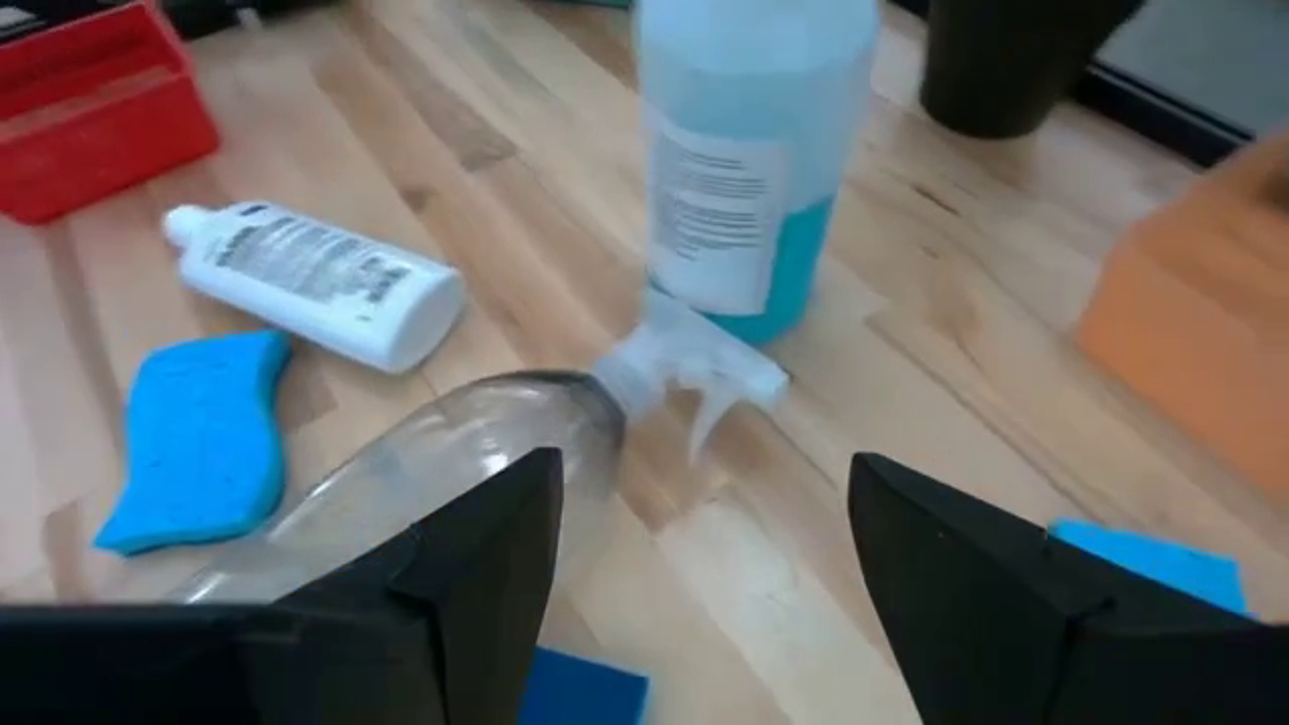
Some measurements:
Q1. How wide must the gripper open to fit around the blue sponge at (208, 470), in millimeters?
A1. 72 mm

